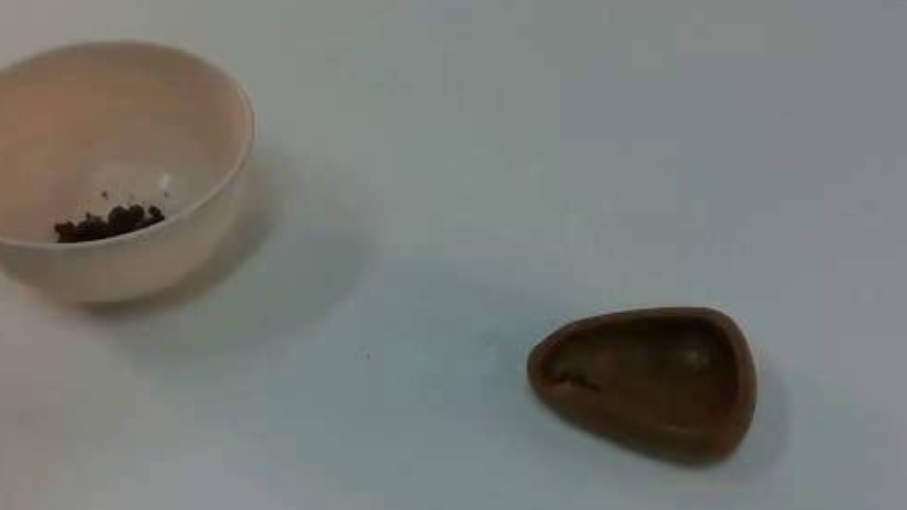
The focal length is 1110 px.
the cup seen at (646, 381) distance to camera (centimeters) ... 47.8
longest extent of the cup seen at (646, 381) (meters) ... 0.091
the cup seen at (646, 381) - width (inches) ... 2.5
